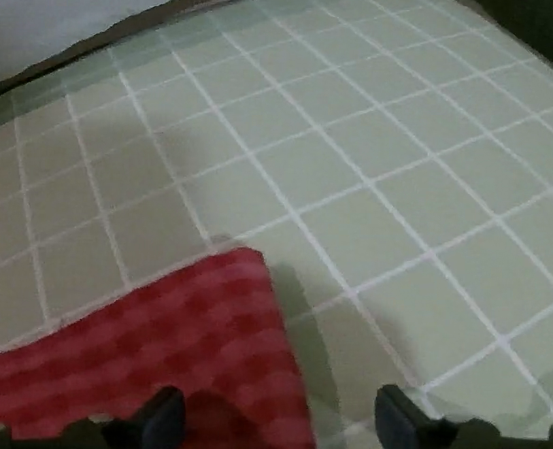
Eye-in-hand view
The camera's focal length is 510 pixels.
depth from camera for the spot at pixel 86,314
Depth: 18.9 cm.
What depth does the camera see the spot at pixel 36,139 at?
I'd estimate 27.7 cm.
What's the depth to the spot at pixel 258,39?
Close to 32.4 cm.
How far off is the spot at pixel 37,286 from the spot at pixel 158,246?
Close to 5.9 cm.
